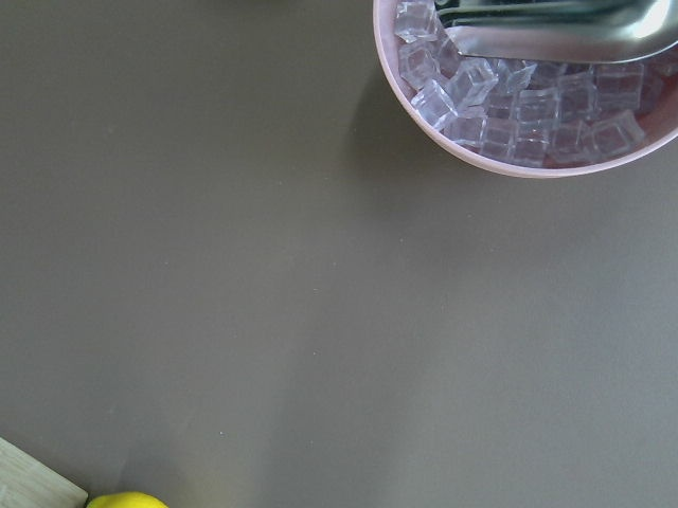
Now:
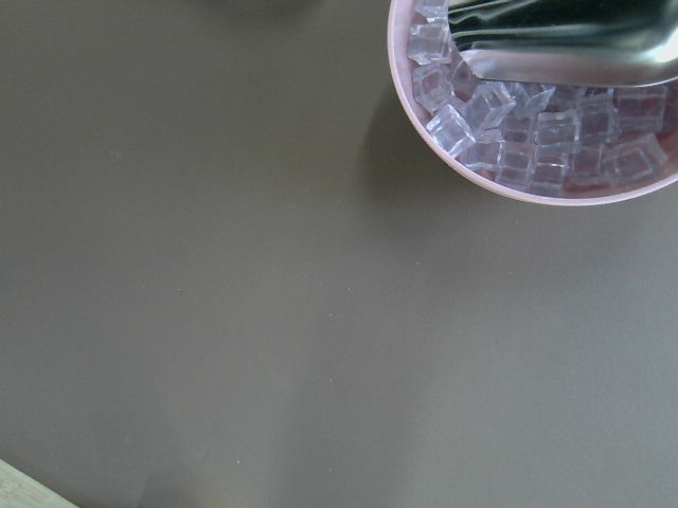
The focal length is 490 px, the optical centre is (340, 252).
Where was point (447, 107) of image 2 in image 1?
[431, 82]
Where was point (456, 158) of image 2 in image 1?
[439, 131]
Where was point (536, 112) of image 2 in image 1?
[518, 90]
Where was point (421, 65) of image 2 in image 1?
[407, 42]
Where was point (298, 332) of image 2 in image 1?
[283, 306]
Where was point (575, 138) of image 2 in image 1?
[555, 114]
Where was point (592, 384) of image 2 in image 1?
[570, 360]
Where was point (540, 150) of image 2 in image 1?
[522, 127]
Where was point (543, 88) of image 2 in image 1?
[525, 64]
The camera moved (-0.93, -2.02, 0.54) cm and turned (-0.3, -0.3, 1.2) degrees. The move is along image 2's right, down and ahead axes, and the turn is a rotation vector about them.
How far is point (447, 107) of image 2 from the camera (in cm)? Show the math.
Match in image 1: (431, 82)
Lens distortion: small
Without the rotation = (431, 82) rotated by (0.3, 0.3, -1.2) degrees = (430, 77)
Parallax in y = 77 - 107 = -30 px
Pixels from centre = 77 - 252 = -175 px
Depth = (focal length * move down - pixels from centre * move ahead) / parallax = (490 * (-2.02) - (-175) * 0.54) / (-30) = (-989.8 - (-94.5)) / (-30) = -895.3 / (-30) = 29.8 cm
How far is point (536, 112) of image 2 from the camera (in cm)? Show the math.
Match in image 1: (518, 90)
Lens distortion: small
Without the rotation = (518, 90) rotated by (0.3, 0.3, -1.2) degrees = (518, 83)
Parallax in y = 83 - 112 = -29 px
Pixels from centre = 83 - 252 = -169 px
Depth = (focal length * move down - pixels from centre * move ahead) / parallax = (490 * (-2.02) - (-169) * 0.54) / (-29) = (-989.8 - (-91.26)) / (-29) = -898.54 / (-29) = 31.0 cm
